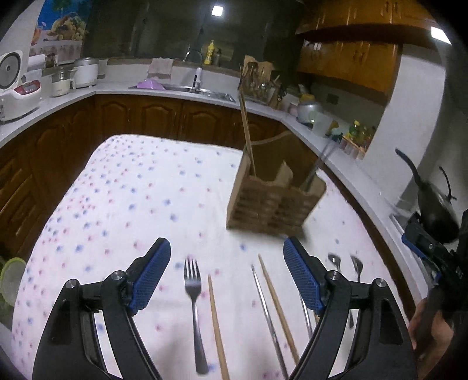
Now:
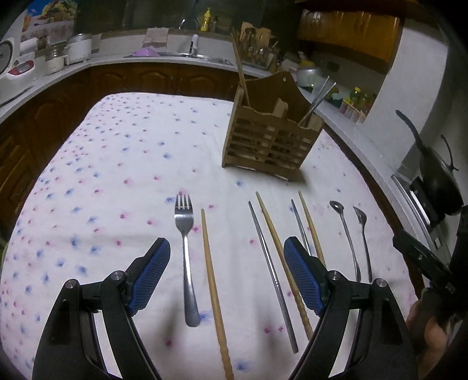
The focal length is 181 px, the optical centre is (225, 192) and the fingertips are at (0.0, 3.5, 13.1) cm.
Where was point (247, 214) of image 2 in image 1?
[250, 277]
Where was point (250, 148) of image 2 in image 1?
[254, 213]
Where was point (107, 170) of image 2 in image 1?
[115, 229]
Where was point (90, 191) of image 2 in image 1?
[100, 251]
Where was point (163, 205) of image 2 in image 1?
[173, 271]
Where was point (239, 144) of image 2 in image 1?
[243, 210]
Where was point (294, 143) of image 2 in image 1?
[296, 207]
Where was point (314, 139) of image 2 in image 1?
[315, 201]
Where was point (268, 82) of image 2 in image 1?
[273, 145]
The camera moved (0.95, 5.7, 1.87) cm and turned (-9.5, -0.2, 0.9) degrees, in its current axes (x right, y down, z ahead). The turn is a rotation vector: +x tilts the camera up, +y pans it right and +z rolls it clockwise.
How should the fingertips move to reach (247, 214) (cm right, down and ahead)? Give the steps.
Match in image 1: (250, 277)
Lens distortion: too large to triangulate
Depth by eye ≈ 25.7 cm
Right of the camera = (x − centre x) × depth / focal length = (247 − 225) × 25.7 / 181 = 3.1 cm
Down from the camera = (y − centre y) × depth / focal length = (214 − 192) × 25.7 / 181 = 3.1 cm
Offset = (right, down, depth) − fingertips = (3.1, 3.1, 25.7) − (0.0, 3.5, 13.1) = (3.1, -0.4, 12.6) cm
If I closed now, would that point be between the fingertips? no
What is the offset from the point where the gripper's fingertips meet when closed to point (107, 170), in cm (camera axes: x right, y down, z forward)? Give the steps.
Match in image 1: (115, 229)
Lens distortion: too large to triangulate
Depth by eye ≈ 24.6 cm
Right of the camera ≈ -18.9 cm
Down from the camera ≈ -3.5 cm
Offset = (right, down, depth) − fingertips = (-18.9, -3.5, 24.6) − (0.0, 3.5, 13.1) = (-18.9, -7.0, 11.5) cm
If I closed now, would that point be between the fingertips? no
